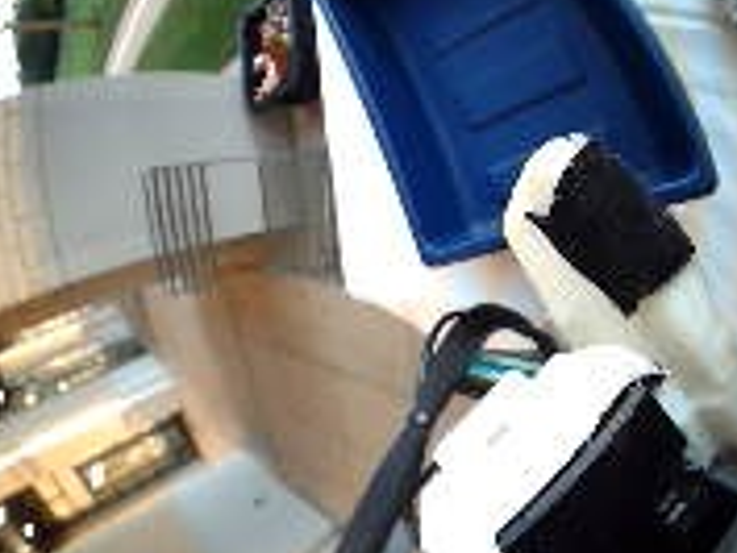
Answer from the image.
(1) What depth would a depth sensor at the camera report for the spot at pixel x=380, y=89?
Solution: 30.1 cm
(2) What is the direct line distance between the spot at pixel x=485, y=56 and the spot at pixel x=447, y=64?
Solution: 4.5 cm
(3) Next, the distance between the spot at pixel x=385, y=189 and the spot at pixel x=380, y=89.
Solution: 13.7 cm
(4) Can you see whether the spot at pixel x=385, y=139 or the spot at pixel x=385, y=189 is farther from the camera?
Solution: The spot at pixel x=385, y=189
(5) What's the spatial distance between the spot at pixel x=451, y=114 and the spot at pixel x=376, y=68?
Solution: 9.4 cm
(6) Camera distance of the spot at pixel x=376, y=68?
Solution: 30.8 cm
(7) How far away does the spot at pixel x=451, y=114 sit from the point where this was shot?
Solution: 33.1 cm
